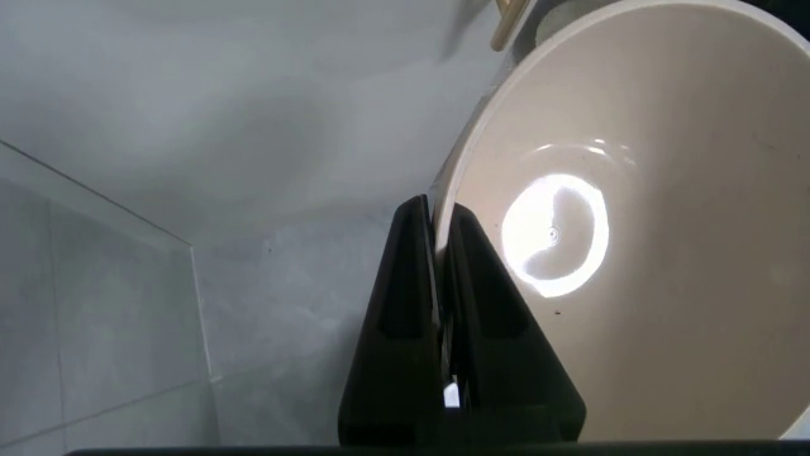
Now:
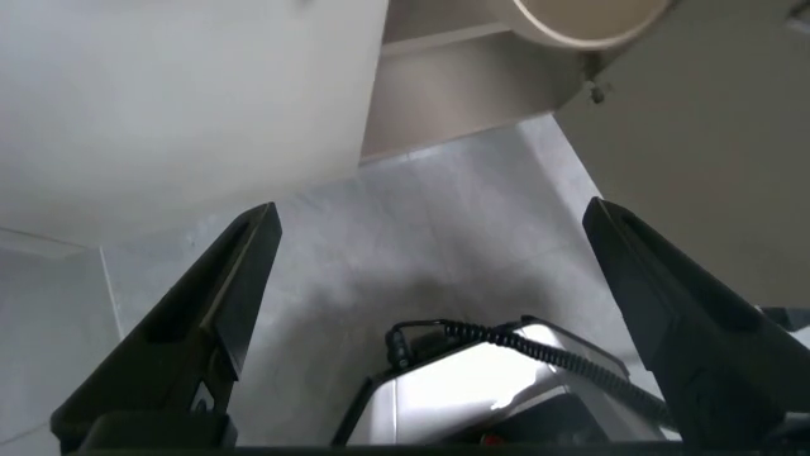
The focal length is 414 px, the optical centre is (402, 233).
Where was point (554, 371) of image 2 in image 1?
hidden
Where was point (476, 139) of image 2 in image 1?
hidden
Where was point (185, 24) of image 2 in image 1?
[347, 74]
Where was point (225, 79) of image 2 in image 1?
[355, 114]
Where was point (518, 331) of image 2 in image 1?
hidden
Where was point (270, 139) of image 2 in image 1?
[366, 164]
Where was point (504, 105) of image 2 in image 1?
hidden
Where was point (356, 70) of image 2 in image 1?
[452, 111]
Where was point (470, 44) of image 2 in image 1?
hidden
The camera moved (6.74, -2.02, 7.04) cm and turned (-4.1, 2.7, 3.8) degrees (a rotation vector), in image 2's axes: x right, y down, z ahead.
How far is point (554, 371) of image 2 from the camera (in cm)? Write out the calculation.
In image 1: hidden, so can't triangulate
Depth by eye ~ 51.8 cm
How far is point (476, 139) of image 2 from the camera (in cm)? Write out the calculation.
In image 1: hidden, so can't triangulate
Depth by eye ~ 79.9 cm
